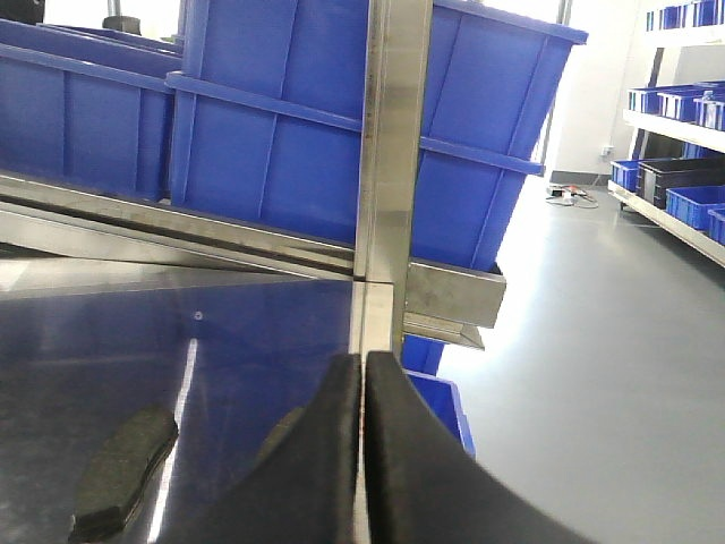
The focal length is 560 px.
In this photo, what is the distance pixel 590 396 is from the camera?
6.210 feet

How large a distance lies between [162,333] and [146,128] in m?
0.356

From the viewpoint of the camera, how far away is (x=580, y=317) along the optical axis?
2.453m

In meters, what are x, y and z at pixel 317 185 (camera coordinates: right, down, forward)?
(-0.060, -0.090, 0.724)

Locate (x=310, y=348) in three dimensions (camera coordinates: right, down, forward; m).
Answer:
(-0.048, 0.084, 0.503)

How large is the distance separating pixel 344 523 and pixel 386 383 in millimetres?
40

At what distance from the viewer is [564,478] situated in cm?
150.8

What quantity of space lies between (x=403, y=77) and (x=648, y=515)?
52.80 inches

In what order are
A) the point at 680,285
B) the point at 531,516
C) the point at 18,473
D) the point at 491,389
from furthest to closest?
the point at 680,285, the point at 491,389, the point at 18,473, the point at 531,516

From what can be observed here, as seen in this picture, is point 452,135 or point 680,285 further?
point 680,285

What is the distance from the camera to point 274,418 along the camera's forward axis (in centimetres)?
40.5

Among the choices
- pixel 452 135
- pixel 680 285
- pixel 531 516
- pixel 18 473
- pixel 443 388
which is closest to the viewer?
pixel 531 516

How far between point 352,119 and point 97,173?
370 millimetres

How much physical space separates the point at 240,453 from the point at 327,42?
0.486 meters

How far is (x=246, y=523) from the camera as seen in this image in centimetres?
6.4

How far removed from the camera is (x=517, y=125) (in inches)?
27.15

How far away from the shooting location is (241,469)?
356 mm

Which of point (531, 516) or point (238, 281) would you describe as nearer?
point (531, 516)

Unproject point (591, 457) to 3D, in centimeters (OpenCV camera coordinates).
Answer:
(64.2, 57.1, 160.0)

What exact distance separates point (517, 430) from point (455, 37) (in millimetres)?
1343

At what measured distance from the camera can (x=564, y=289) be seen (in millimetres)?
2736

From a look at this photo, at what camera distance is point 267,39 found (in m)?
0.669

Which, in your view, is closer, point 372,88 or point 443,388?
point 372,88
